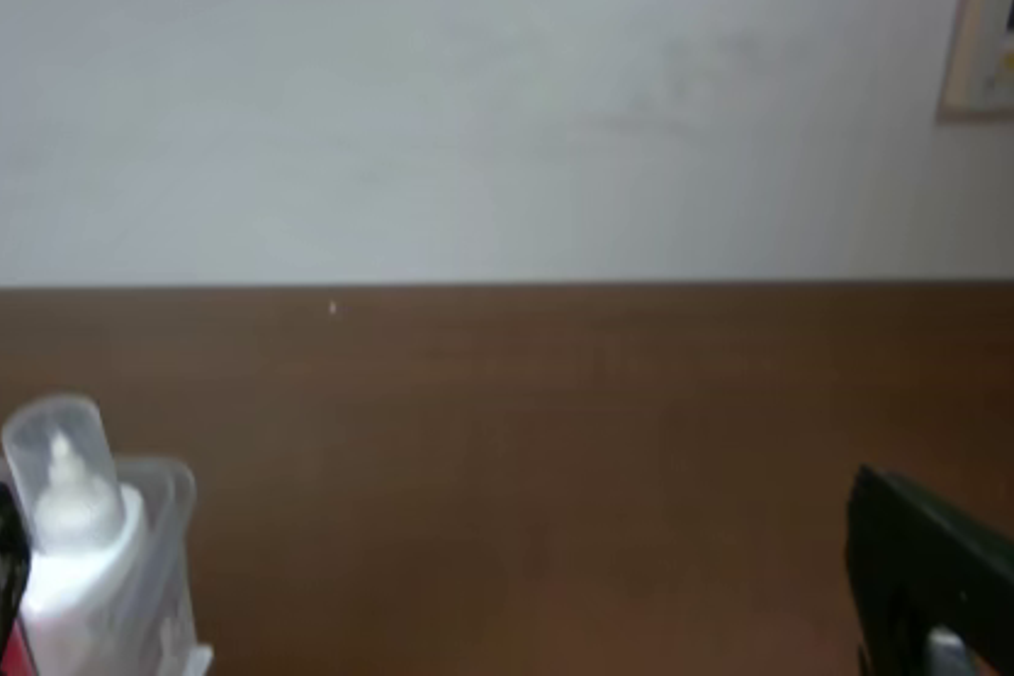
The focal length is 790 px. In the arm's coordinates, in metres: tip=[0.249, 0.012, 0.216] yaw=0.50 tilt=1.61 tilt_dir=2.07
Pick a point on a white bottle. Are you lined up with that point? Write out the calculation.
White bottle: pixel (83, 509)
Going straight down, the gripper lands: below the image
Gap right in the image ≈ -0.112 m
Gap up in the image ≈ 0.129 m
Image right, in the arm's axes = (cos(yaw), sin(yaw)) = (cos(0.50), sin(0.50)) = (0.878, 0.479)
Image up, in the arm's axes = (-sin(yaw), cos(yaw)) = (-0.479, 0.878)
Move = gap right × image right + gap up × image up = -0.112 × (0.878, 0.479) + 0.129 × (-0.479, 0.878) = (-0.160, 0.060) m
New position = tip + move = (0.249, 0.012) + (-0.160, 0.060) = (0.089, 0.072) m
Distance to move = √((-0.160)² + 0.060²) = 0.171 m
Lined up (within 0.02 m)? 0.171 ≥ 0.02, so no
